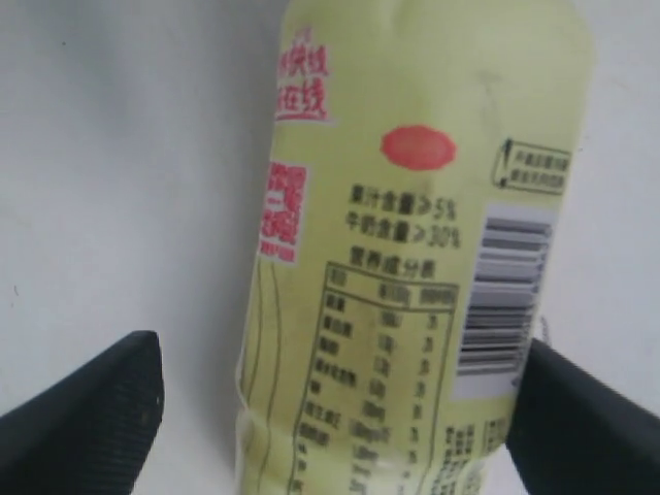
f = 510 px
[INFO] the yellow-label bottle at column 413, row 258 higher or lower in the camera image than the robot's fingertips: higher
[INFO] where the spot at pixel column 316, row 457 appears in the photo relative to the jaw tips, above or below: below
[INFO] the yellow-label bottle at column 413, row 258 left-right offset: right: 1.4cm
